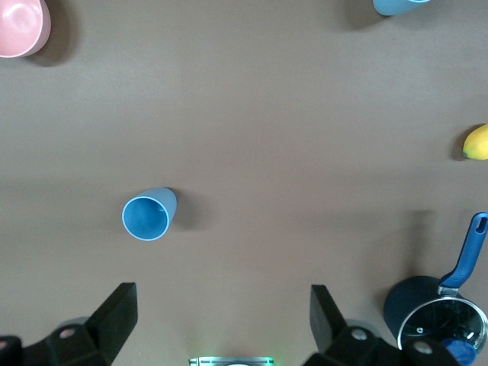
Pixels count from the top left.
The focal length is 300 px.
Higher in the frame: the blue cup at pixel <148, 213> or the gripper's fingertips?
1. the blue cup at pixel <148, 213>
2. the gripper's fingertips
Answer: 1.
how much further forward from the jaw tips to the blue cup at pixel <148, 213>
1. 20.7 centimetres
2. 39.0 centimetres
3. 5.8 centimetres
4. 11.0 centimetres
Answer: 2.
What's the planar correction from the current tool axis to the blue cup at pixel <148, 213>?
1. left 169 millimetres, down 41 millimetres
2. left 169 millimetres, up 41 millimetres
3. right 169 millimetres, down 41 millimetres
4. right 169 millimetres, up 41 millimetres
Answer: 1.
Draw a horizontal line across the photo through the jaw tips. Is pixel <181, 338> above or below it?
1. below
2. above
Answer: 1.
